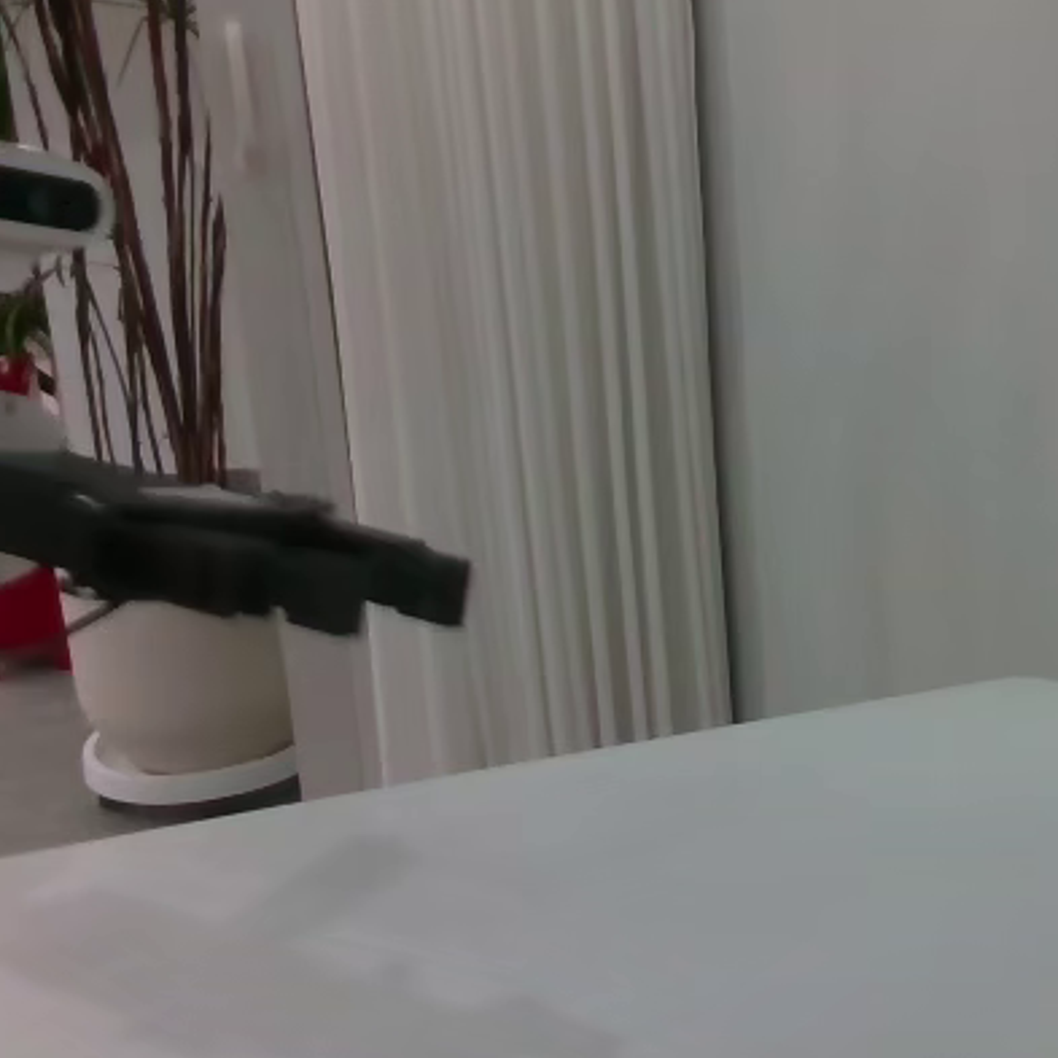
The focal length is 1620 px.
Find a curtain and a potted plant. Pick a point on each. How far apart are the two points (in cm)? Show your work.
Curtain: at (510, 305), depth ≈ 170.6 cm
Potted plant: at (160, 682), depth ≈ 232.2 cm
Gap across the image ≈ 72.2 cm
Depth gap = 232.2 - 170.6 = 61.6 cm
Distance = √(gap across the image² + depth gap²) = √(72.2² + 61.6²) = 94.9 cm
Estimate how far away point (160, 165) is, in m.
2.198
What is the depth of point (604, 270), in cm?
173.8
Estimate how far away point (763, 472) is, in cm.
176.6
